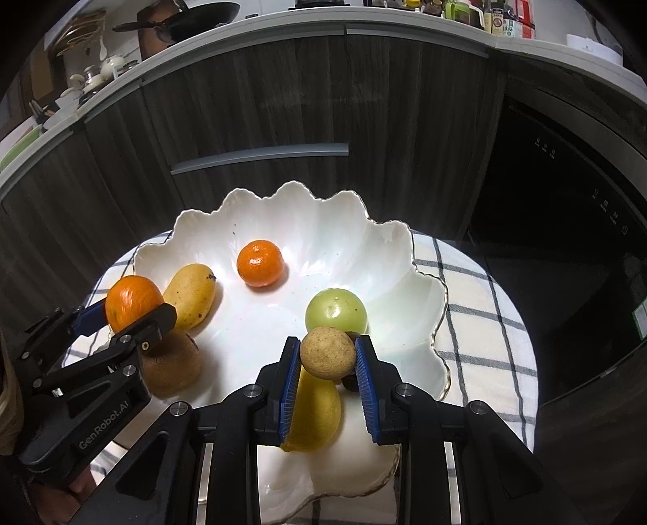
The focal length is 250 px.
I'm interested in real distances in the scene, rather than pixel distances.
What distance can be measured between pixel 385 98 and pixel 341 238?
1.626 feet

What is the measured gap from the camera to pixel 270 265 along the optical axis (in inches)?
8.87

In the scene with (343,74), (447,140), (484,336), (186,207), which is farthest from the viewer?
(186,207)

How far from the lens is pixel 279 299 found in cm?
23.7

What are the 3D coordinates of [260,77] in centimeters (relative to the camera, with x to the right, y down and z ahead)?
(-16.7, -50.4, 45.8)

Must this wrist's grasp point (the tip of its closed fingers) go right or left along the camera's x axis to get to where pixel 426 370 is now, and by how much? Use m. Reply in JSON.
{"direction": "right", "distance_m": 0.059}

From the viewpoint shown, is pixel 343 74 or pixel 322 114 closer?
pixel 343 74

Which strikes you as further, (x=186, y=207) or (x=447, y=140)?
(x=186, y=207)

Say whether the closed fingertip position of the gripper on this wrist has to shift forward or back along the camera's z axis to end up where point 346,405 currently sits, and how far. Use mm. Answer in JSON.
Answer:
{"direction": "forward", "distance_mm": 35}

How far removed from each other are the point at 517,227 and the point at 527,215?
0.049 m

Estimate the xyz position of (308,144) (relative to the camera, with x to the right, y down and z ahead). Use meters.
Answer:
(-0.051, -0.369, 0.617)

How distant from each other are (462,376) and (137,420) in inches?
10.73

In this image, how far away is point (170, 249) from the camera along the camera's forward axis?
0.227m

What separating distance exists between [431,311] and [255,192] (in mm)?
724

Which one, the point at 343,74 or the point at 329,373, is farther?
the point at 343,74

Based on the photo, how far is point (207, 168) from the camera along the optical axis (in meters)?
0.670

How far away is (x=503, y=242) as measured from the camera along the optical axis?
545mm

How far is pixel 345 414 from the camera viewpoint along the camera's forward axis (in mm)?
159

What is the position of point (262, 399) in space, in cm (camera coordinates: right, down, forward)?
(-2.1, 3.9, 7.2)

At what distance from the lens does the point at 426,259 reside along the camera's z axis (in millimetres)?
266

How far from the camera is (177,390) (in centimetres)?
16.2

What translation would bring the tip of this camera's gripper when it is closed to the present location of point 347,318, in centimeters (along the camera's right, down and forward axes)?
(1.3, -0.9, 4.3)

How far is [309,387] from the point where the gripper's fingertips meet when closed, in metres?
0.030

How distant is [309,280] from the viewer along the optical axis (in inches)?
9.71

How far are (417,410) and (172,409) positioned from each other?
7.7 cm

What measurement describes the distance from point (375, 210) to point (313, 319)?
2.178ft

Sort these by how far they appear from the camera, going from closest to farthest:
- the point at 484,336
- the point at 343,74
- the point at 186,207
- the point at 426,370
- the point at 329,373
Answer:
the point at 329,373 → the point at 426,370 → the point at 484,336 → the point at 343,74 → the point at 186,207
